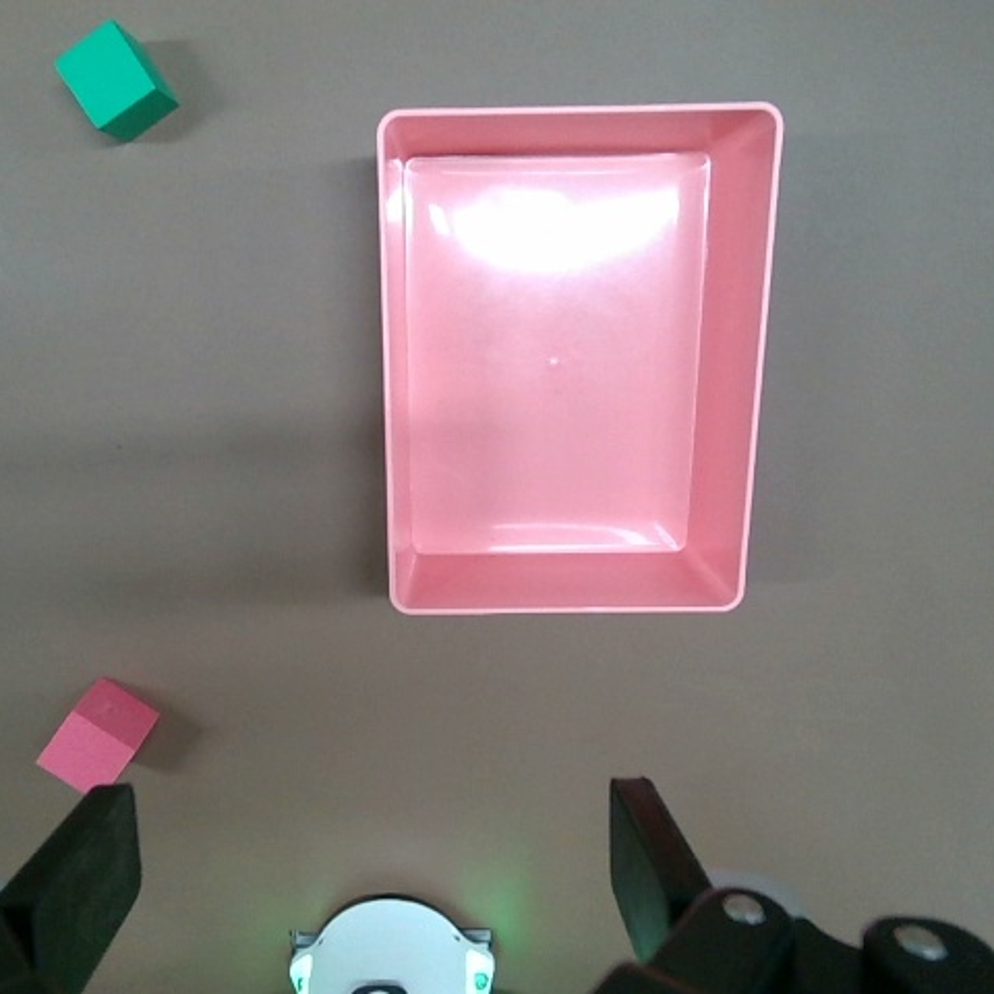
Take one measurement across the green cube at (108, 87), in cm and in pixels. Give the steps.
True size ≈ 5.5 cm
Opposite edges: (81, 106), (149, 60)
Apparent size = √((149 − 81)² + (106 − 60)²) = 82 px
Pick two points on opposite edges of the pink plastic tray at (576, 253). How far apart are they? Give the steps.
True size ≈ 32.4 cm
Opposite edges: (580, 108), (584, 609)
Apparent size = √((584 − 580)² + (609 − 108)²) = 501 px
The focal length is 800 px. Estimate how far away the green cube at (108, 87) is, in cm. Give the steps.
Depth = focal length × true size / apparent size = 800 × 5.5 / 82 = 53.7 cm
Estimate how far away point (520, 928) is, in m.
0.74
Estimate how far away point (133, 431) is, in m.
0.63
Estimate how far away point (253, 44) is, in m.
0.55
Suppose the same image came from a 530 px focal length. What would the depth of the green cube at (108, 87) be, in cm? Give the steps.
Depth = focal length × true size / apparent size = 530 × 5.5 / 82 = 35.5 cm
